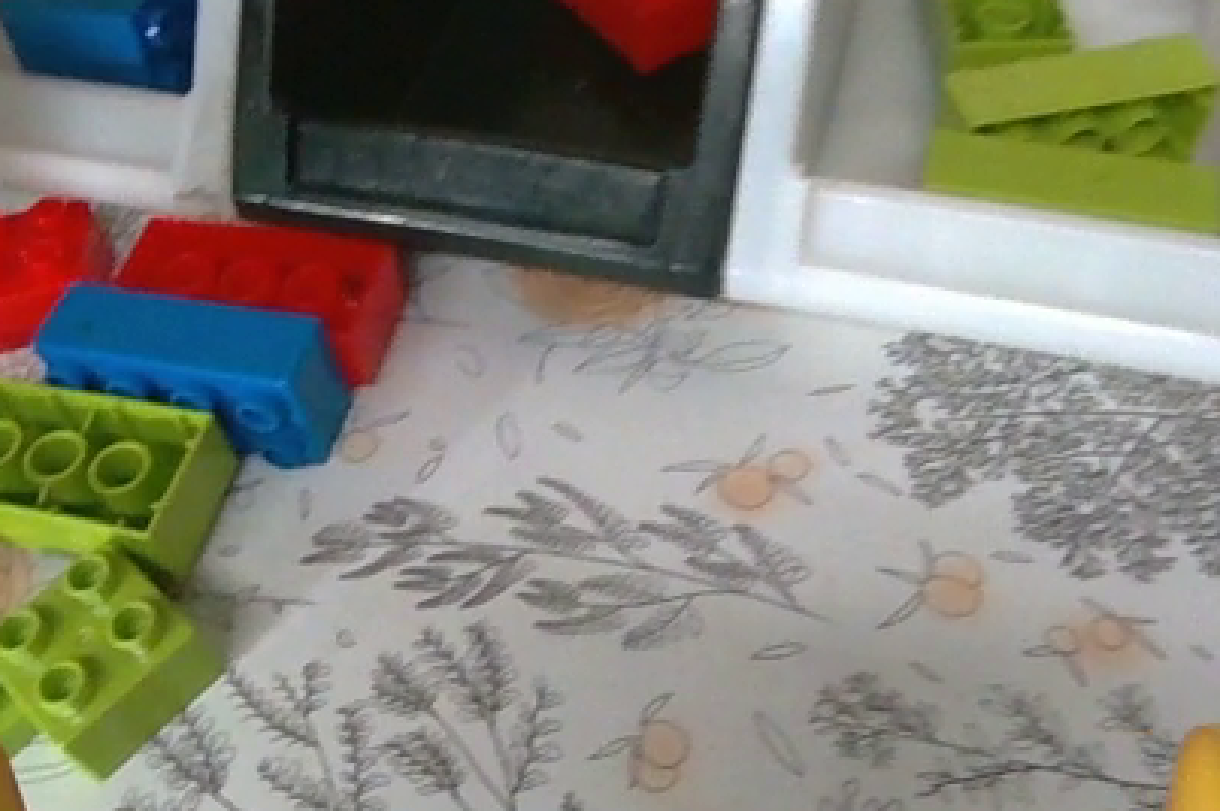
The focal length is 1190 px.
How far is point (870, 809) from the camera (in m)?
0.215
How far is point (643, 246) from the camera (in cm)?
26.2
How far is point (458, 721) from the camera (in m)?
0.231
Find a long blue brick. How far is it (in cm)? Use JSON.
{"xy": [252, 364], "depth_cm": 25.2}
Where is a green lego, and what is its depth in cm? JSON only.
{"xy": [98, 658], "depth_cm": 22.5}
